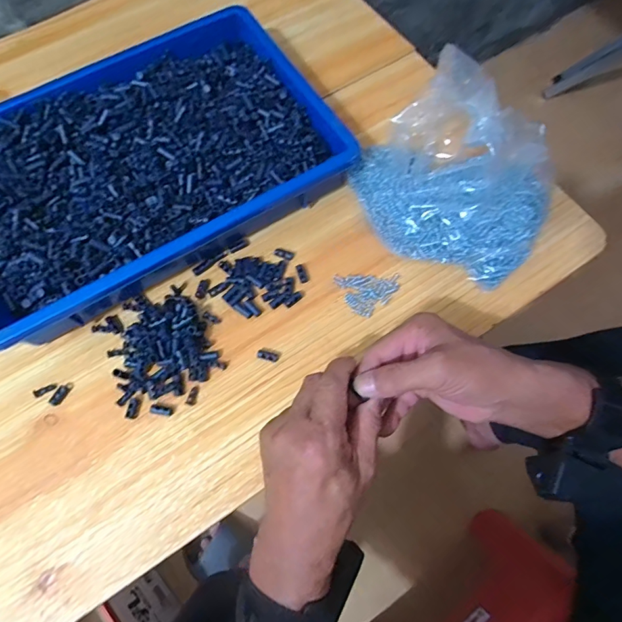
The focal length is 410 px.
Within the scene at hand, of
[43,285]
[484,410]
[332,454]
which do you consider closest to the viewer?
[332,454]

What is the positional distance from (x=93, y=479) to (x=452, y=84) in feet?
1.617

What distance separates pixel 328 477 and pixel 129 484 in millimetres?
191

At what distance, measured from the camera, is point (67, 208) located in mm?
391

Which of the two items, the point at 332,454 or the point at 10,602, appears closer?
the point at 332,454

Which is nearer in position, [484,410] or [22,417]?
[484,410]

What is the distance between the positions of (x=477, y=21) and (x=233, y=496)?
46.22 inches

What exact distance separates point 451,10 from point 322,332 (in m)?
0.936

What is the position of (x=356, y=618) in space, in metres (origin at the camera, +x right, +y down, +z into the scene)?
(0.083, 0.557, 0.751)

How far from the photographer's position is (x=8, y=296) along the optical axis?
0.361m

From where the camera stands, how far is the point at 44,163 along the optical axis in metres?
0.409

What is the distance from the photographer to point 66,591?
327 millimetres

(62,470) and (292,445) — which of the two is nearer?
(292,445)

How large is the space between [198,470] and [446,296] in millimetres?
276

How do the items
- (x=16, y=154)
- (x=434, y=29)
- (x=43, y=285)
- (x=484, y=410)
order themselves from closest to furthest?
(x=484, y=410) < (x=43, y=285) < (x=16, y=154) < (x=434, y=29)

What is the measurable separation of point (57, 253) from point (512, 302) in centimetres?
41.7

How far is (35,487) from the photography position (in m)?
0.352

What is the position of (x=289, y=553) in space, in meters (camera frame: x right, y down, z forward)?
(-0.015, 0.165, 0.282)

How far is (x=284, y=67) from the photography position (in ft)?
1.428

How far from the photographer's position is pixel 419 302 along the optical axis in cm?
39.8

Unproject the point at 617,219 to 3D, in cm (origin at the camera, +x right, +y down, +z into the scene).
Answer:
(88.2, -26.2, 119.4)

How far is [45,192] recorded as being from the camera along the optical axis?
400mm

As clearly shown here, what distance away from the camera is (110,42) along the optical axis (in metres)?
0.620
